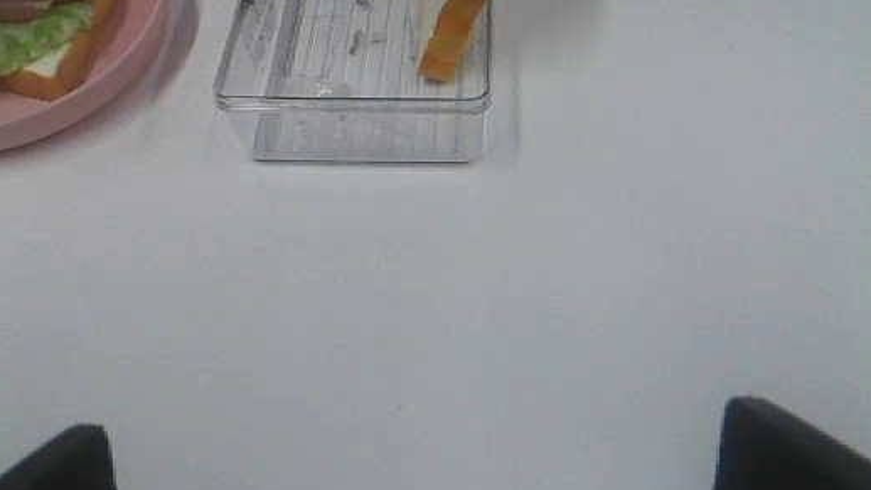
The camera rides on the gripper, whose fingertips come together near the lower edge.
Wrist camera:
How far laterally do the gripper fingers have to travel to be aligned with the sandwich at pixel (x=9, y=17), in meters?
0.202 m to the left
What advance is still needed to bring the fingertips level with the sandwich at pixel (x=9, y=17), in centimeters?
37.3 cm
